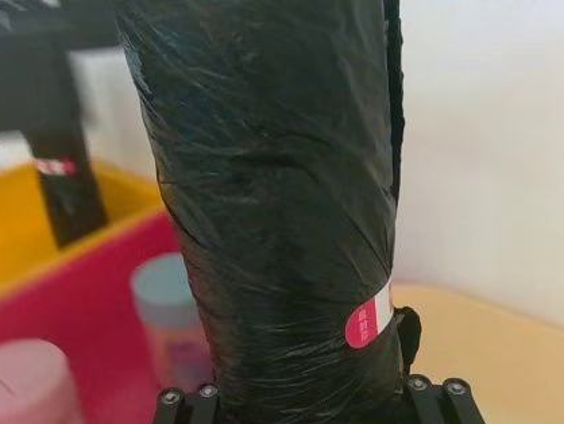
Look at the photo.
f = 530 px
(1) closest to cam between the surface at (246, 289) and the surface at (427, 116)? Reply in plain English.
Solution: The surface at (246, 289) and the surface at (427, 116) differ in depth, and the closer of them is the surface at (246, 289).
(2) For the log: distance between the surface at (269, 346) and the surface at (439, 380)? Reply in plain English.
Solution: The distance of the surface at (269, 346) from the surface at (439, 380) is about 248 millimetres.
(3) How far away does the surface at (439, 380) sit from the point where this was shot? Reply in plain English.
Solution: From where the picture was taken, the surface at (439, 380) is about 323 millimetres away.
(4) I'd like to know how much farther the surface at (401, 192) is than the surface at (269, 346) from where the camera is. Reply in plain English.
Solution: Along the optical axis, the surface at (401, 192) is offset behind the surface at (269, 346) by 207 millimetres.
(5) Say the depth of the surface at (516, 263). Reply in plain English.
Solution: The z-distance from the camera to the surface at (516, 263) is 288 millimetres.
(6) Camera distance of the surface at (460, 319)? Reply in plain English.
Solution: Looking through the camera, the surface at (460, 319) is about 303 millimetres away.
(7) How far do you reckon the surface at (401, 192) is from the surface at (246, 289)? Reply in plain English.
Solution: Straight-line distance, the surface at (401, 192) to the surface at (246, 289): 228 millimetres.
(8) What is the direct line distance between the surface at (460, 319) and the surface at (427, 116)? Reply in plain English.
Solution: The surface at (427, 116) lies at a distance from the surface at (460, 319) of about 117 millimetres.
